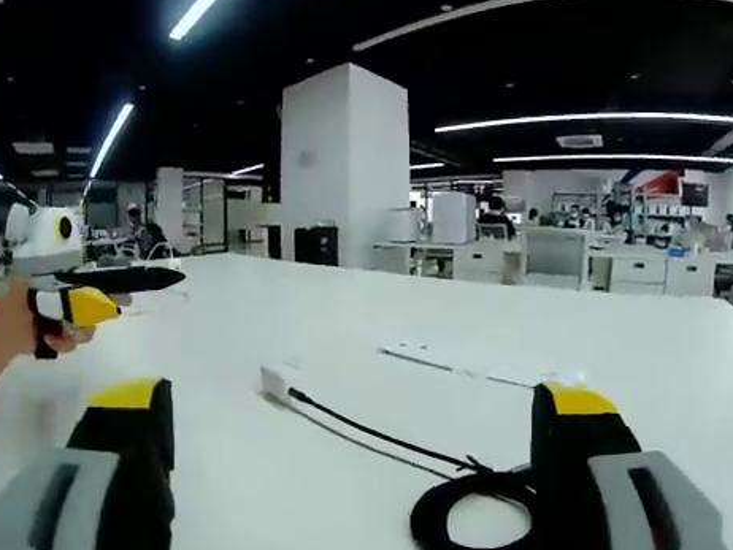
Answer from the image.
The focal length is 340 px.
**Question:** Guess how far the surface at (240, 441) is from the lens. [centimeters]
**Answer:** 27

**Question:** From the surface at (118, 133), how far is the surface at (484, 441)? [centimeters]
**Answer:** 610

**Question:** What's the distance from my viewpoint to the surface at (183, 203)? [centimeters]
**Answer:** 564

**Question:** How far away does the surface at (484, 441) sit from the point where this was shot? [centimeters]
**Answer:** 27

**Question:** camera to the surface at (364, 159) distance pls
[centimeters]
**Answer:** 314

